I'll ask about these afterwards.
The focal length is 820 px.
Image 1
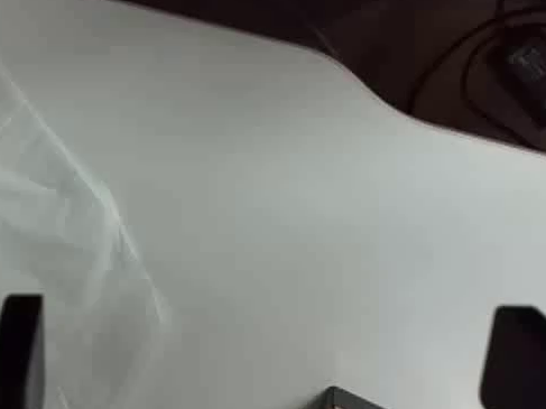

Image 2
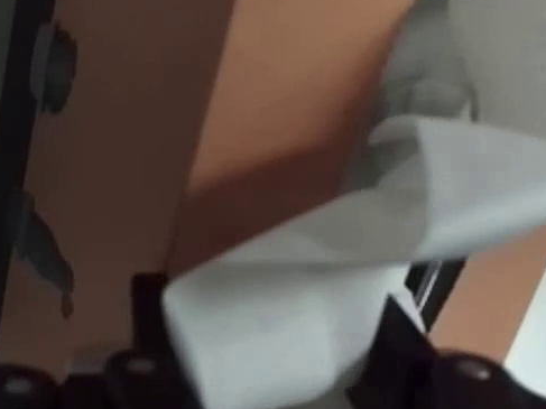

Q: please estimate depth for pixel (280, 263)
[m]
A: roughly 0.142 metres
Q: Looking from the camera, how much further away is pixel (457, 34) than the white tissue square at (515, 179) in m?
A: roughly 0.031 metres
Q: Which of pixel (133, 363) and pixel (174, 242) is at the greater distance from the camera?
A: pixel (174, 242)
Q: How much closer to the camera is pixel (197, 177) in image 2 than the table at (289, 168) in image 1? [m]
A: 0.439 metres
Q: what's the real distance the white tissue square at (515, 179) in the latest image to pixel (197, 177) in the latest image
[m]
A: roughly 0.054 metres
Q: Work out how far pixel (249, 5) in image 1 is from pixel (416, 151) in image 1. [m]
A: roughly 0.877 metres
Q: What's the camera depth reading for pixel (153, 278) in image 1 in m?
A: roughly 0.617 metres
